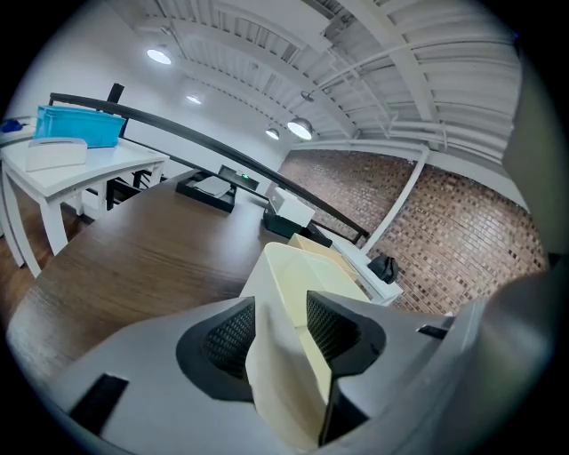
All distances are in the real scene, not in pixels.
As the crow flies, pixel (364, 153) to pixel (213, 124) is 5013 millimeters.
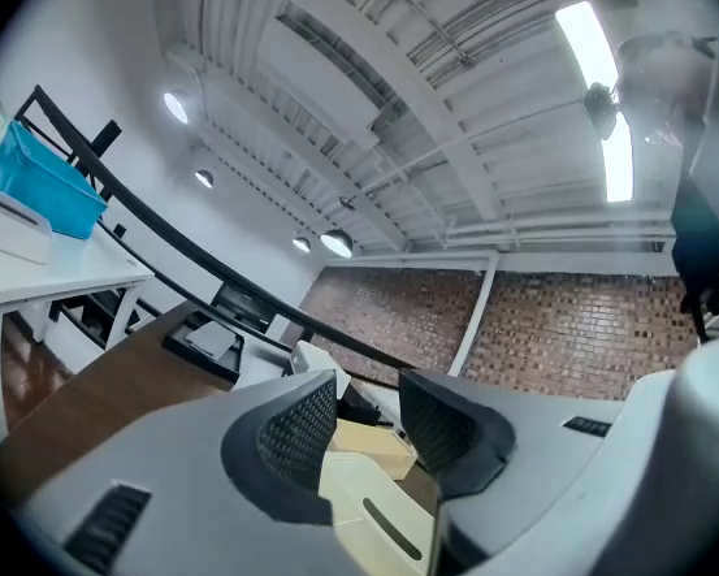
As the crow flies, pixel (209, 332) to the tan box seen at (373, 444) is 604 millimeters.
